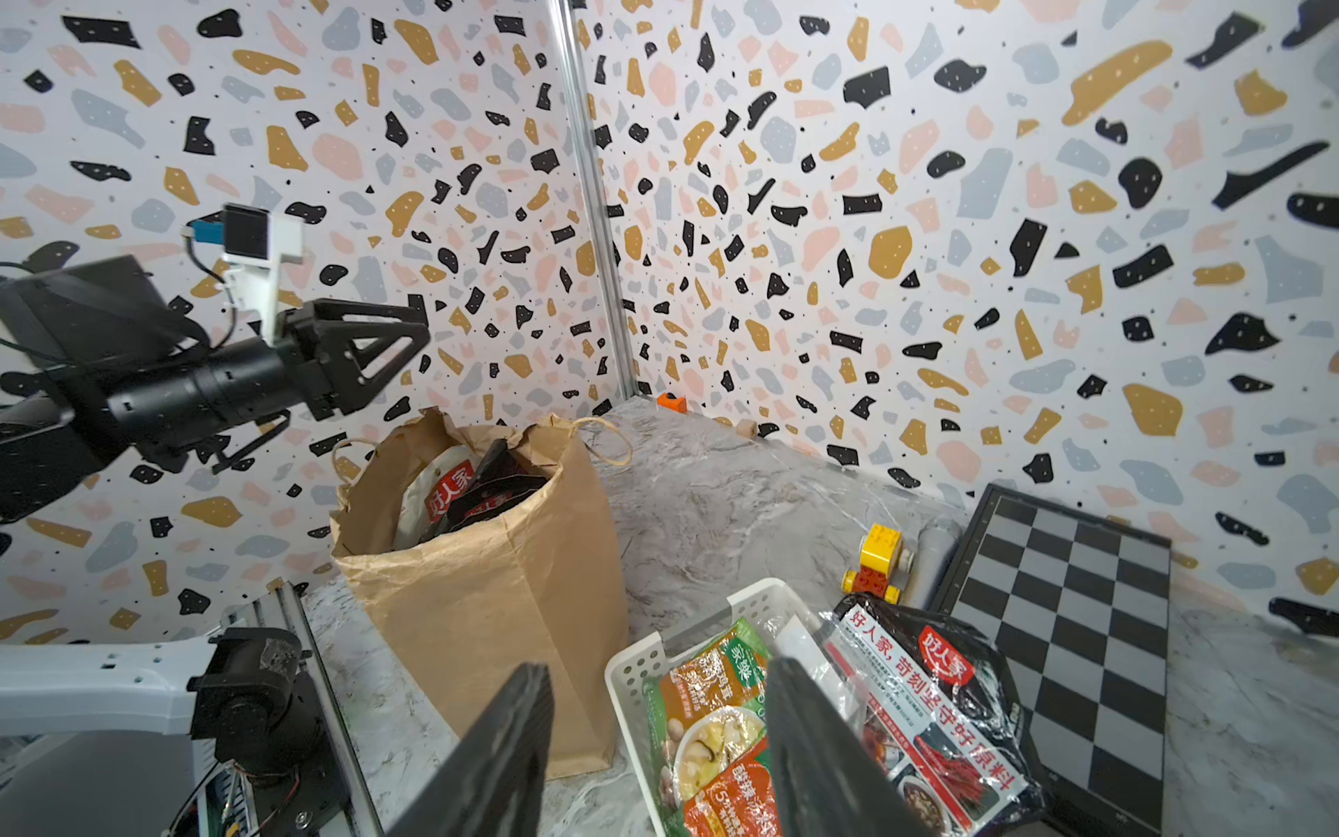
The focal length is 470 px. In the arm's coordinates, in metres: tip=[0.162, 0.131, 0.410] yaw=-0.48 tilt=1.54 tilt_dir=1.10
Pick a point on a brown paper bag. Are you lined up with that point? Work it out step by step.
Brown paper bag: pixel (492, 578)
Where the gripper would land, going straight down: below the image
Error right in the image ~ -0.146 m
Error up in the image ~ 0.188 m
Image right, in the arm's axes = (cos(yaw), sin(yaw)) = (cos(-0.48), sin(-0.48)) = (0.887, -0.462)
Image up, in the arm's axes = (-sin(yaw), cos(yaw)) = (0.462, 0.887)
Move = error right * image right + error up * image up = -0.146 * (0.887, -0.462) + 0.188 * (0.462, 0.887) = (-0.043, 0.234) m
Target = tip + move = (0.162, 0.131) + (-0.043, 0.234) = (0.119, 0.365) m
Distance to move = sqrt((-0.043)**2 + 0.234**2) = 0.238 m
Lined up (within 0.02 m)? 0.238 >= 0.02, so no
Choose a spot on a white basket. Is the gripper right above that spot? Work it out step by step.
White basket: pixel (630, 666)
Where the gripper would land, going straight down: below the image
Error right in the image ~ -0.075 m
Error up in the image ~ 0.238 m
Image right, in the arm's axes = (cos(yaw), sin(yaw)) = (cos(-0.48), sin(-0.48)) = (0.887, -0.462)
Image up, in the arm's axes = (-sin(yaw), cos(yaw)) = (0.462, 0.887)
Move = error right * image right + error up * image up = -0.075 * (0.887, -0.462) + 0.238 * (0.462, 0.887) = (0.043, 0.246) m
Target = tip + move = (0.162, 0.131) + (0.043, 0.246) = (0.205, 0.377) m
Distance to move = sqrt(0.043**2 + 0.246**2) = 0.250 m
Lined up (within 0.02 m)? 0.250 >= 0.02, so no
